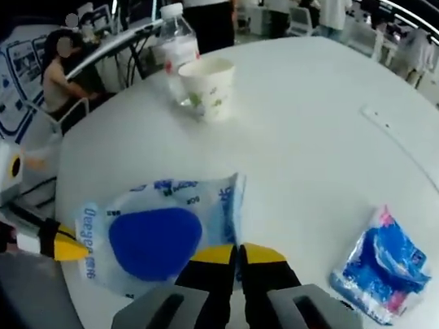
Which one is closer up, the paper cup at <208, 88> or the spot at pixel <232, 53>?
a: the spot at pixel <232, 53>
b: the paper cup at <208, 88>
b
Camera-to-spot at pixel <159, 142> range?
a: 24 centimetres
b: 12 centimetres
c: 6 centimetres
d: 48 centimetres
a
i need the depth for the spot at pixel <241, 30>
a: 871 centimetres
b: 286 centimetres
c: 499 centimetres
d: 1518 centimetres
b
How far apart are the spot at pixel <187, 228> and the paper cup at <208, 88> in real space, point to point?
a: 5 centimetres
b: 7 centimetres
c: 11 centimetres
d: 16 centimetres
d
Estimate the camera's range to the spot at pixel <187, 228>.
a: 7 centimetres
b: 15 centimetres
b
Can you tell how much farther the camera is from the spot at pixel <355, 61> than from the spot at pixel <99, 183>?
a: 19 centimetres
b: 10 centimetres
a
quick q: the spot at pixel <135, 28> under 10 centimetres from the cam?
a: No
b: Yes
a
